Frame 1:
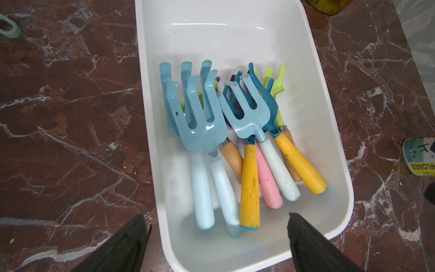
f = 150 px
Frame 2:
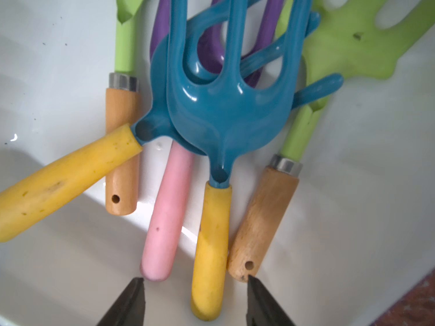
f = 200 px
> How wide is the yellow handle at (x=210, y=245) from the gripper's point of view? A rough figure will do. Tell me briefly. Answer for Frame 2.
2 centimeters or so.
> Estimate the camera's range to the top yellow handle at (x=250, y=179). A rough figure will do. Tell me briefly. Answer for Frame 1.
Close to 20 centimeters.
